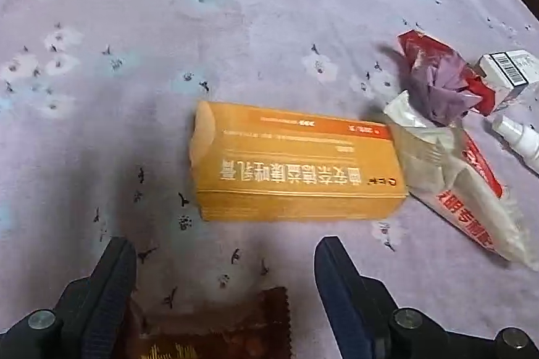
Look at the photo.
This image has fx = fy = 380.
If the crumpled red wrapper @ <439, 73> and the brown candy wrapper @ <204, 356> exchange spots in this image, where does the crumpled red wrapper @ <439, 73> sit relative to the brown candy wrapper @ <204, 356>, right or left? Format: JSON
Answer:
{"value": "left"}
Measuring x from the photo's centre, increasing to the left, is the crumpled red wrapper @ <439, 73>'s horizontal error positive or negative? Format: JSON
Answer:
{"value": "negative"}
After exchanging the positions of the brown candy wrapper @ <204, 356> and the torn white-and-red packet @ <463, 193>, would the camera see the torn white-and-red packet @ <463, 193> as the more distant of the two? Format: JSON
Answer:
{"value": "no"}
Suppose the image is mirrored so that its top and bottom trade places. Is the small white carton @ <513, 73> then on the left or right side? Format: JSON
Answer:
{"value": "right"}
